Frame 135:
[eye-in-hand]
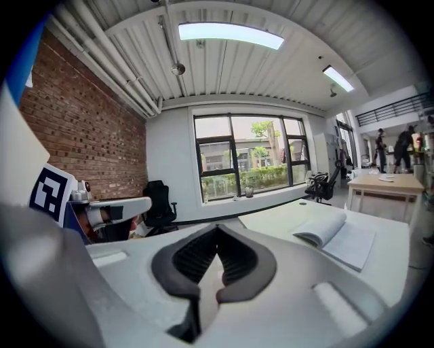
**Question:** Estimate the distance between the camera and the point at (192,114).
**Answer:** About 2.16 m.

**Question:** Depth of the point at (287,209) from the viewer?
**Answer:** About 0.63 m.

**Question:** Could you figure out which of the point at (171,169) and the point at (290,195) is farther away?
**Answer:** The point at (290,195).

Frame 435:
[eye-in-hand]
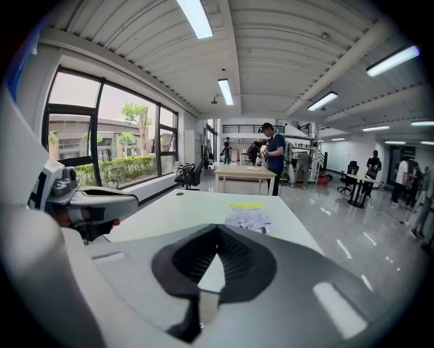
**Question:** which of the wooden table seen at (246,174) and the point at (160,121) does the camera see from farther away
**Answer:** The point at (160,121).

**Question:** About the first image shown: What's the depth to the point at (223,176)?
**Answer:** About 2.49 m.

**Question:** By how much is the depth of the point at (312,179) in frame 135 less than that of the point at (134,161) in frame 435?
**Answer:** 0.41 m.

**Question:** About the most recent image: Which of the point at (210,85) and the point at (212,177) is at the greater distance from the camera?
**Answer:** The point at (212,177).

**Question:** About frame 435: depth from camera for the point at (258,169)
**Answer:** About 1.90 m.

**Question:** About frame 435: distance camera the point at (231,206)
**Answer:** About 0.54 m.

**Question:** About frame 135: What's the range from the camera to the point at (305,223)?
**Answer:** About 0.40 m.

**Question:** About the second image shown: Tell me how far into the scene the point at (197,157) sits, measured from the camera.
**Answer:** About 3.68 m.

